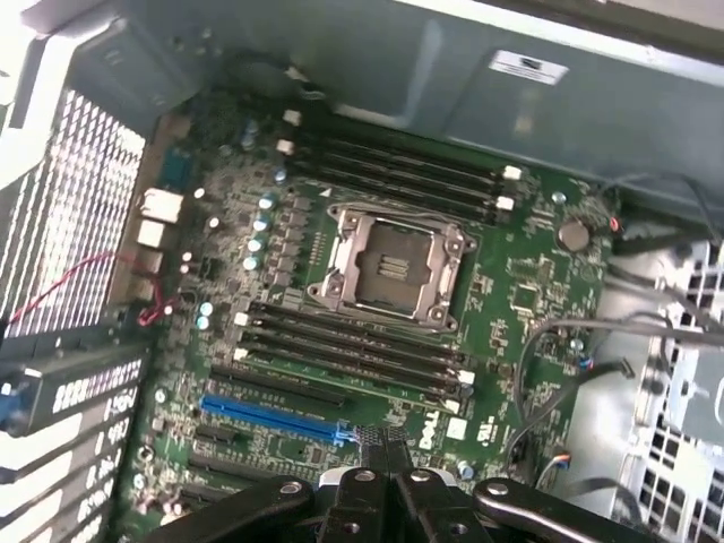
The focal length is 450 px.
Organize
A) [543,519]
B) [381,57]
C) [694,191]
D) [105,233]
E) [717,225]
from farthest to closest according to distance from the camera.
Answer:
[717,225] > [694,191] > [105,233] > [381,57] > [543,519]

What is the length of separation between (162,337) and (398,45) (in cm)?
23.1

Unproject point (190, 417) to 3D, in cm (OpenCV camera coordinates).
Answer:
(-11.4, 9.4, 29.6)

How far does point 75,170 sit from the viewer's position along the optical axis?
8.17 inches

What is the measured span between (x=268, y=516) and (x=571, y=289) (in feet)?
0.897

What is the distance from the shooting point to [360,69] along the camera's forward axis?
240mm

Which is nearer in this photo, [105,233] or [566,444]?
[105,233]

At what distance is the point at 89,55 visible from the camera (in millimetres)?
178

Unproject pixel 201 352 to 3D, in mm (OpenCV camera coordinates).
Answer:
(-107, 51, 299)

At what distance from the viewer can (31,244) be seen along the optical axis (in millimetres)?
191

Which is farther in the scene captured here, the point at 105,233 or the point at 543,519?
the point at 105,233

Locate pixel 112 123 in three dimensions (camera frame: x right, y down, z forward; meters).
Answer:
(-0.129, -0.079, 0.228)

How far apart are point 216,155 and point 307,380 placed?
164 millimetres

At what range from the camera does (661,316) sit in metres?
0.315

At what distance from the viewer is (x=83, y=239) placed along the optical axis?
0.226 metres

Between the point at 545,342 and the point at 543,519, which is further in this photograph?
the point at 545,342

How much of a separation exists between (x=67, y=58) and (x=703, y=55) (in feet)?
0.771

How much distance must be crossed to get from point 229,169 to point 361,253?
107 millimetres

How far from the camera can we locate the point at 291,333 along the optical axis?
29.6 centimetres

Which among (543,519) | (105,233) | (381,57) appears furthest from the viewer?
(105,233)

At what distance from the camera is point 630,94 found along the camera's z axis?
195 millimetres

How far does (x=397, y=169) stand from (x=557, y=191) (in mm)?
112

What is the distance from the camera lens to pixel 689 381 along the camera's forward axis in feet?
0.735
